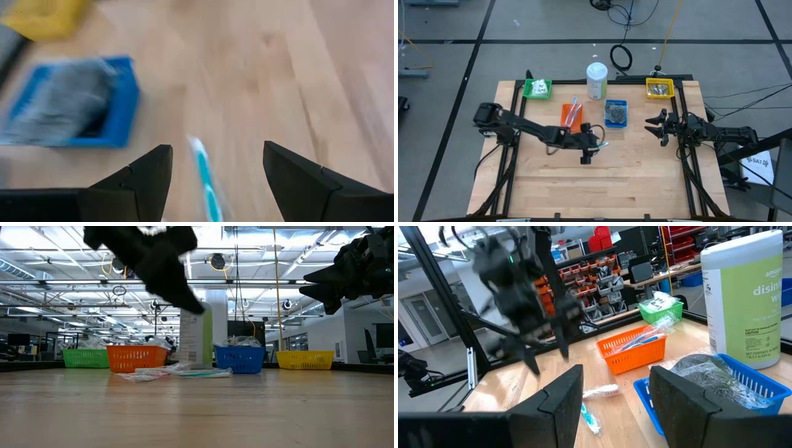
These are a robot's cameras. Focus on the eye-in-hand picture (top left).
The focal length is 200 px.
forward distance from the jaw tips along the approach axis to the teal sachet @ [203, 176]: 0.086 metres
